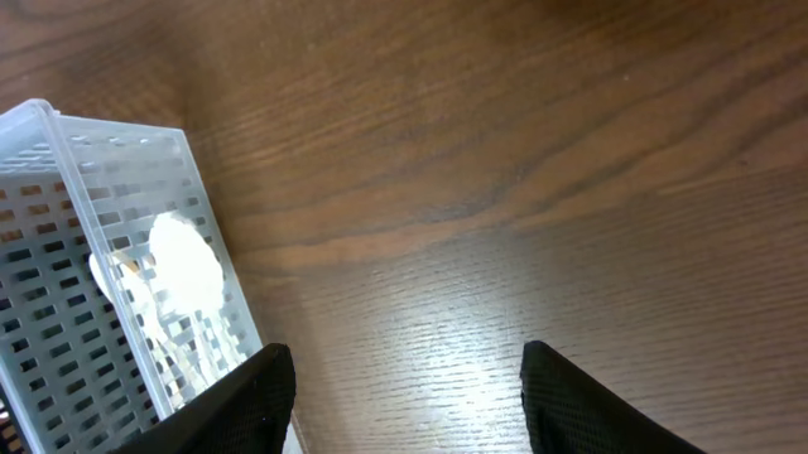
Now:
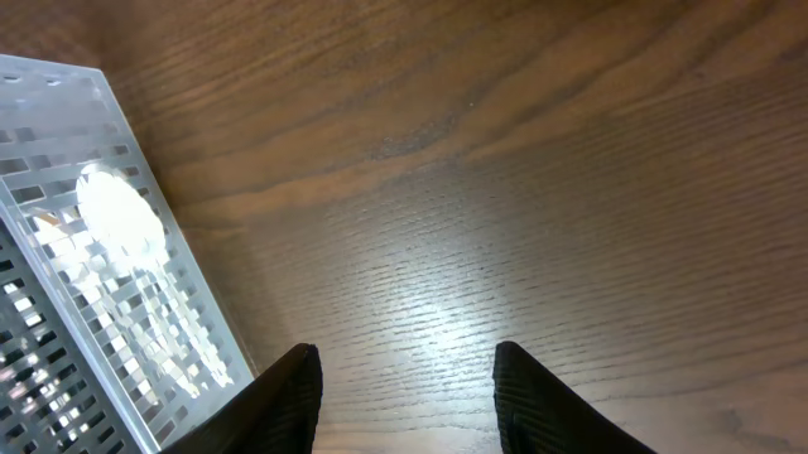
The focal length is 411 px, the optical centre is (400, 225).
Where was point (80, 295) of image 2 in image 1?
[148, 337]
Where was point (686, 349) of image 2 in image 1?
[734, 432]
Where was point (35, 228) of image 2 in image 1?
[121, 274]
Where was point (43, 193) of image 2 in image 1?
[130, 242]
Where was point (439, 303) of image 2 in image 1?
[479, 363]
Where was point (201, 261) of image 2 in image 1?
[252, 306]
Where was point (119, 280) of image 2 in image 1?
[181, 323]
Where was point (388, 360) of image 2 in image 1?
[424, 415]
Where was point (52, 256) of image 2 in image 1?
[132, 300]
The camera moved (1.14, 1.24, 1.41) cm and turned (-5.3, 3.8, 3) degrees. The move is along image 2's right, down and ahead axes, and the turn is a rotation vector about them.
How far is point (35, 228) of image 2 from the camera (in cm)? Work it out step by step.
In image 1: (121, 274)
Lens distortion: small
Without the rotation = (121, 274) rotated by (5.3, -3.8, -3) degrees = (84, 253)
Parallax in x = 84 - 35 = 49 px
Pixels from centre = 84 - 400 = -316 px
Depth = (focal length * move right - pixels from centre * move ahead) / parallax = (411 * 1.14 - (-316) * 1.41) / 49 = (468.54 - (-445.56)) / 49 = 914.1 / 49 = 18.7 cm
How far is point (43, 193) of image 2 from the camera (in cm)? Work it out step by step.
In image 1: (130, 242)
Lens distortion: small
Without the rotation = (130, 242) rotated by (5.3, -3.8, -3) degrees = (90, 219)
Parallax in x = 90 - 43 = 47 px
Pixels from centre = 90 - 400 = -310 px
Depth = (focal length * move right - pixels from centre * move ahead) / parallax = (411 * 1.14 - (-310) * 1.41) / 47 = (468.54 - (-437.1)) / 47 = 905.64 / 47 = 19.3 cm
